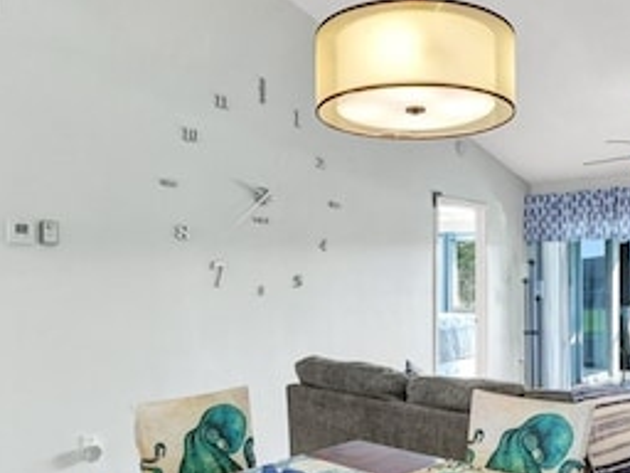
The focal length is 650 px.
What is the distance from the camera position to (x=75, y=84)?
12.3 ft

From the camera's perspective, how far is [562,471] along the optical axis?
5.64 ft

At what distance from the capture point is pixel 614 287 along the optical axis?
266 inches

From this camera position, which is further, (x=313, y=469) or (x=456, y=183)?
(x=456, y=183)

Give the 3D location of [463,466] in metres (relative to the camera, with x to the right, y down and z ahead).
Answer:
(0.47, 0.72, 1.92)

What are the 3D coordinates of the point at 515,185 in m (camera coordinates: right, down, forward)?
(2.25, -0.55, 6.95)

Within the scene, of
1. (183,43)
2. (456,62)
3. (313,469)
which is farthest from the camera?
(183,43)

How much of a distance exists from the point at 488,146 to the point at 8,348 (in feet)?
15.1

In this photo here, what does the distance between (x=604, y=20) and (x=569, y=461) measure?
314 cm

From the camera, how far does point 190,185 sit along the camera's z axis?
4.17 m

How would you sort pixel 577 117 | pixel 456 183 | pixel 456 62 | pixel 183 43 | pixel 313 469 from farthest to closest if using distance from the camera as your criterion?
pixel 456 183 → pixel 577 117 → pixel 183 43 → pixel 313 469 → pixel 456 62

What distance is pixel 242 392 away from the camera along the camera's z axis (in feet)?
7.31

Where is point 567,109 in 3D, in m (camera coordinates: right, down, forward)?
(2.09, -1.03, 5.11)

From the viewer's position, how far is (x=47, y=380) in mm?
3544

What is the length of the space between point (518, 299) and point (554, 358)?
886 millimetres

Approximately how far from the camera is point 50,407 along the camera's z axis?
3537mm

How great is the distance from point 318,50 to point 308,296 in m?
3.27

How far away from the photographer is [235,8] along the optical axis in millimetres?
4482

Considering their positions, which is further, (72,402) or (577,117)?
(577,117)

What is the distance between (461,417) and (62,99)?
2.62 meters

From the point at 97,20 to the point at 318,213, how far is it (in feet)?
6.12

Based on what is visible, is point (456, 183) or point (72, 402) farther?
point (456, 183)

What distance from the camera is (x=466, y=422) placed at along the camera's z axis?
251cm
